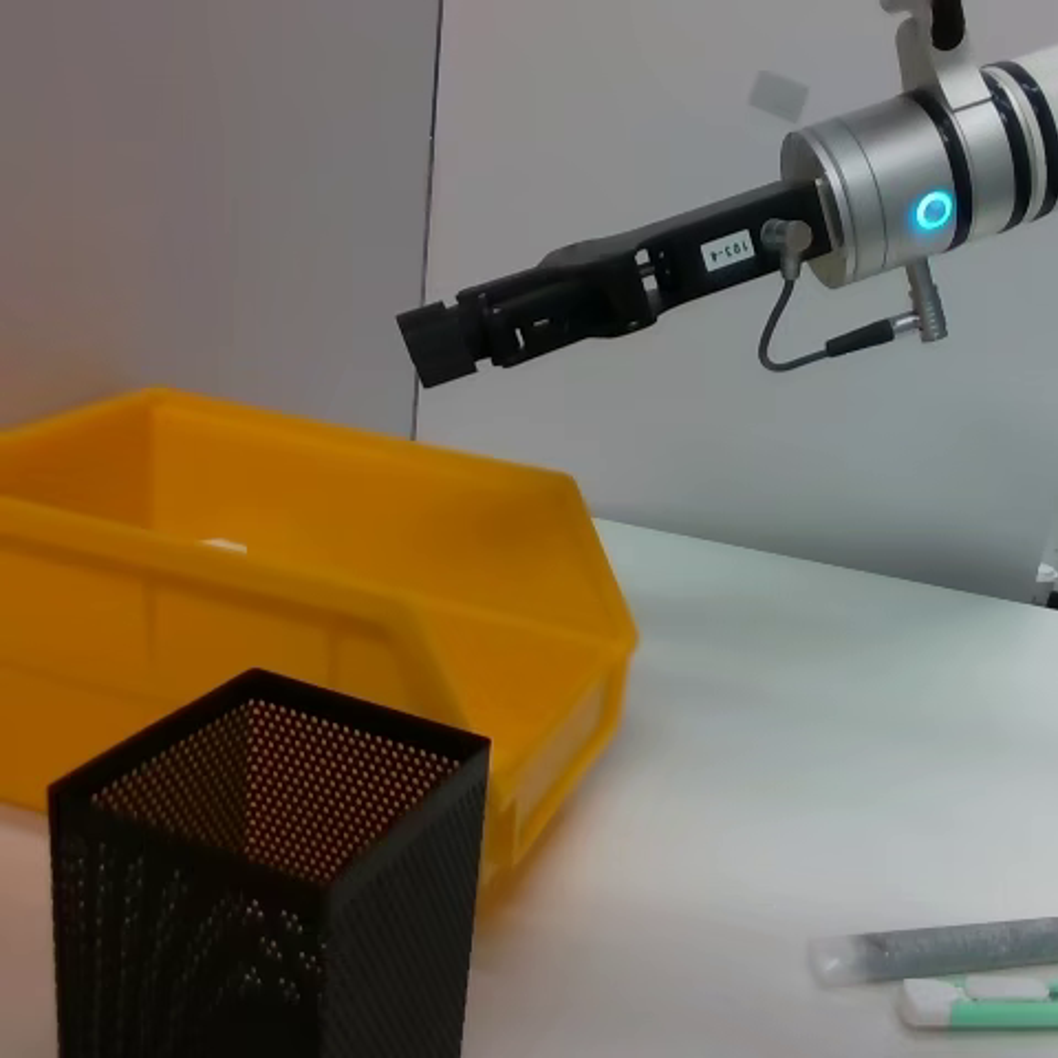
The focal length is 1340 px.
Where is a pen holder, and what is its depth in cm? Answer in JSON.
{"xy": [263, 880], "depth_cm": 27.7}
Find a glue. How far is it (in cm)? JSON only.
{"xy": [990, 946], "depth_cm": 45.1}
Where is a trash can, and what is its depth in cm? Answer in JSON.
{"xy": [329, 574], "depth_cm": 39.5}
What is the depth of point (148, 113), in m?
0.525
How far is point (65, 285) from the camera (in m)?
0.496
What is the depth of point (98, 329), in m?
0.520
